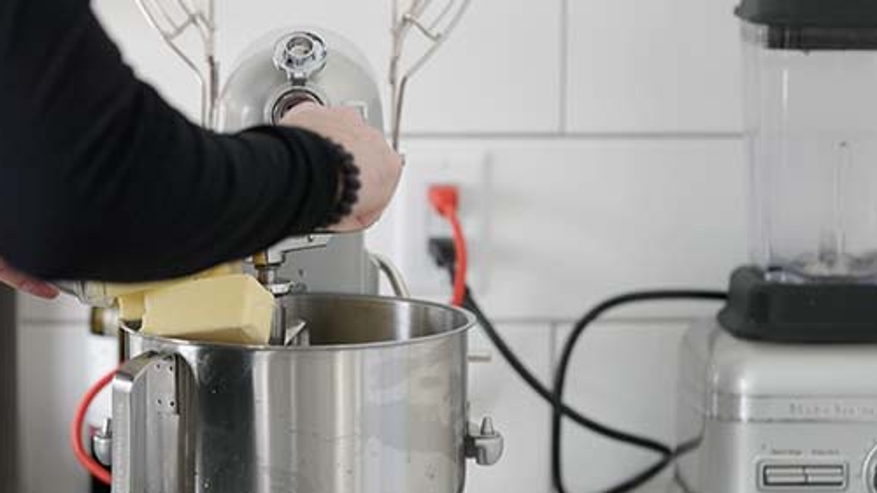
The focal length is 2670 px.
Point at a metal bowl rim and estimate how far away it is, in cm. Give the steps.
Location: (335, 346)
Endpoints: (121, 328), (476, 318)
Span in pixels = √((476 - 121)² + (328 - 318)²) = 355 px
Actual span ≈ 23.5 cm
Depth = focal length · actual span / span in pixels = 2670 · 23.5 / 355 = 176.7 cm
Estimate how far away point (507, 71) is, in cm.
220.3
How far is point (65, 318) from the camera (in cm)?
221.0
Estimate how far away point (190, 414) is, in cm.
174.5
